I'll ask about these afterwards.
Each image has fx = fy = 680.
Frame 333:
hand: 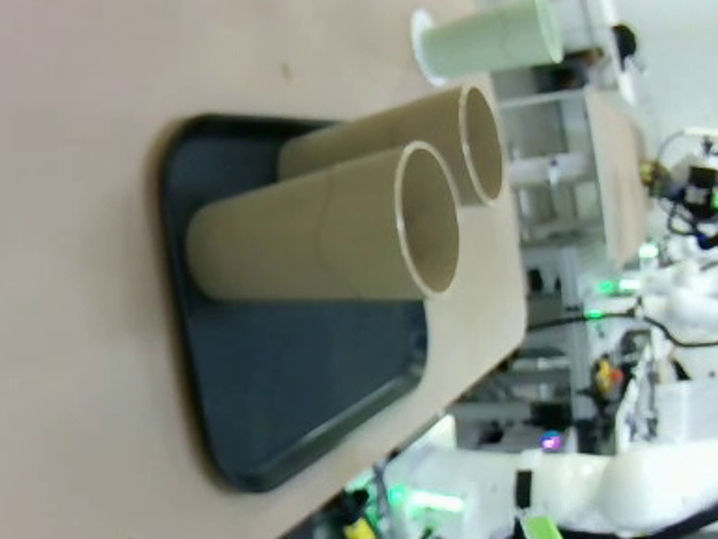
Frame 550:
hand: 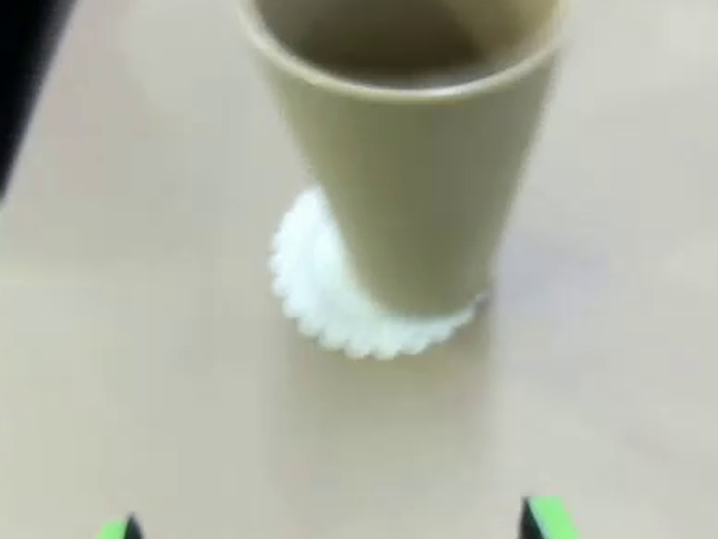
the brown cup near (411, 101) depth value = 0.15 m
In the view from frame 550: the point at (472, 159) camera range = 0.17 m
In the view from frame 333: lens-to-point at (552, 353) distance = 2.30 m
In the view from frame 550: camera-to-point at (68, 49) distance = 0.40 m
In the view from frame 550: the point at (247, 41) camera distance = 0.38 m
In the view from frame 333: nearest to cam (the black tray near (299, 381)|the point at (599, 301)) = The black tray near (299, 381)
